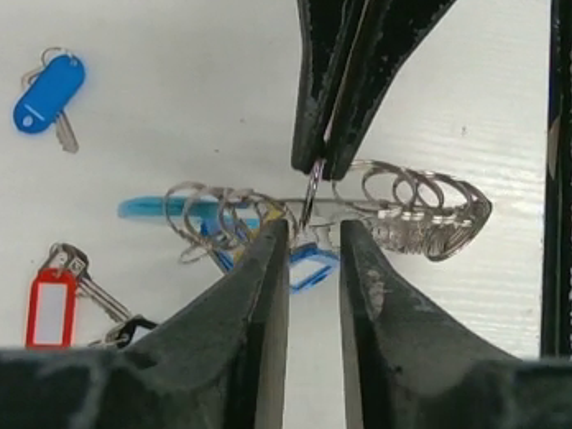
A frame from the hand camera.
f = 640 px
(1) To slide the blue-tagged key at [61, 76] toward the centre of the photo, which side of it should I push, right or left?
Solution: Left
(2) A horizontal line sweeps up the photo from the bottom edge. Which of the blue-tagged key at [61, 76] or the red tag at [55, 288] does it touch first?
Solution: The red tag
